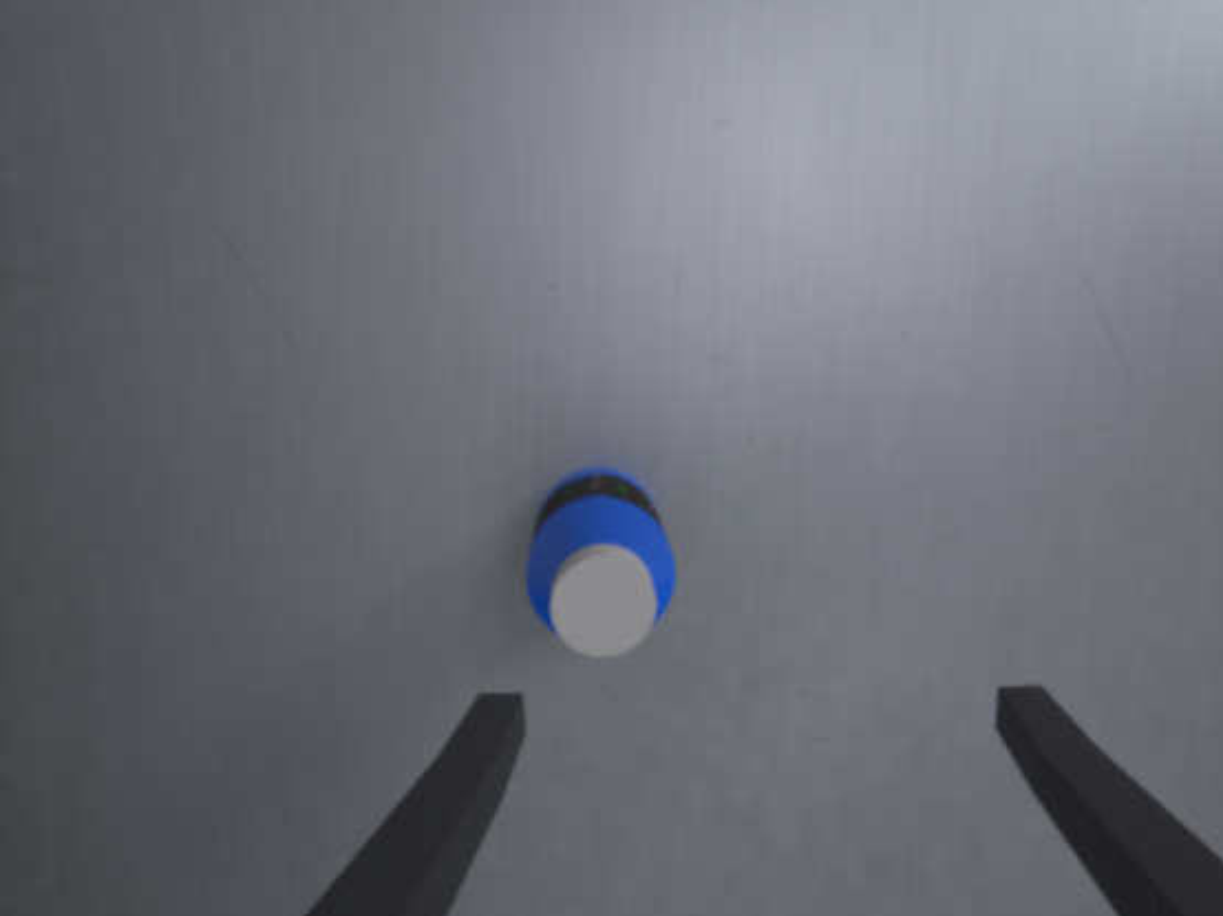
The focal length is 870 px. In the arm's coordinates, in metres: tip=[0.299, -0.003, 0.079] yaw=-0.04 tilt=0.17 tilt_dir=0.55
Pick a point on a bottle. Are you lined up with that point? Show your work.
Bottle: at (599, 561)
Spot straight below the gripper: (677, 526)
Error right in the image: about -0.033 m
Error up in the image: about 0.015 m, after correcting for the viewing angle (in raw pixels, the point is below the landing spot)
Image right, in the arm's axes = (cos(yaw), sin(yaw)) = (cos(-0.04), sin(-0.04)) = (0.999, -0.040)
Image up, in the arm's axes = (-sin(yaw), cos(yaw)) = (0.040, 0.999)
Move = error right * image right + error up * image up = -0.033 * (0.999, -0.040) + 0.015 * (0.040, 0.999) = (-0.032, 0.016) m
New position = tip + move = (0.299, -0.003) + (-0.032, 0.016) = (0.267, 0.013) m
Distance to move = sqrt((-0.032)^2 + 0.016^2) = 0.036 m
Lined up (within 0.02 m)? 0.036 >= 0.02, so no
